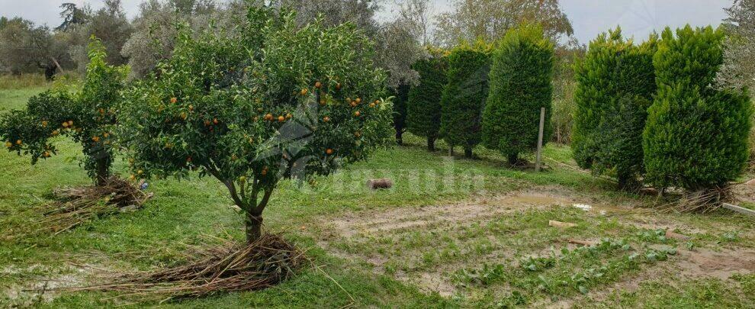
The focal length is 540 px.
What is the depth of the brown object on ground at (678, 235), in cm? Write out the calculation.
Endpoints: (665, 232), (687, 239)
Physical span ~ 29.4 cm
Span in pixels = sqrt((687 - 665)**2 + (239 - 232)**2) = 23 px
Depth = focal length * physical span / span in pixels = 540 * 29.4 / 23 = 690.3 cm
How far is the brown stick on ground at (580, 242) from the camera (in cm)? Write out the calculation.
Endpoints: (567, 241), (596, 244)
Physical span ~ 35.1 cm
Span in pixels = sqrt((596 - 567)**2 + (244 - 241)**2) = 29 px
Depth = focal length * physical span / span in pixels = 540 * 35.1 / 29 = 653.6 cm
